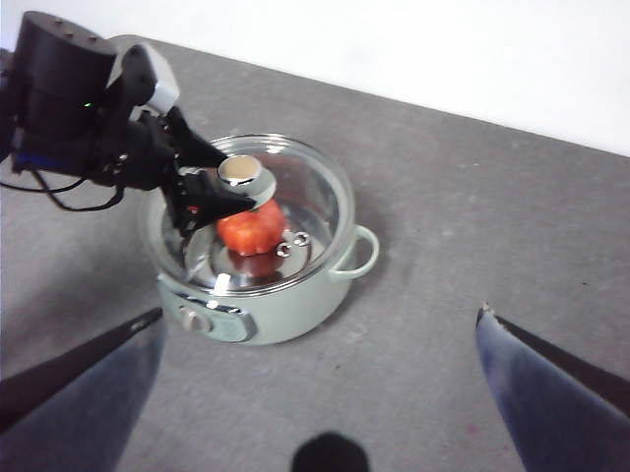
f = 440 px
Tell me how far the end effector's fingertips are from the pot located at (x=286, y=315). Use mm.
Answer:
about 350 mm
How much approach distance remains between the fingertips and the orange pumpkin located at (x=251, y=229) in mm?
Answer:
about 384 mm
How much lateral travel brings the tool tip in line with the orange pumpkin located at (x=251, y=229) in mm?
Answer:
left by 85 mm
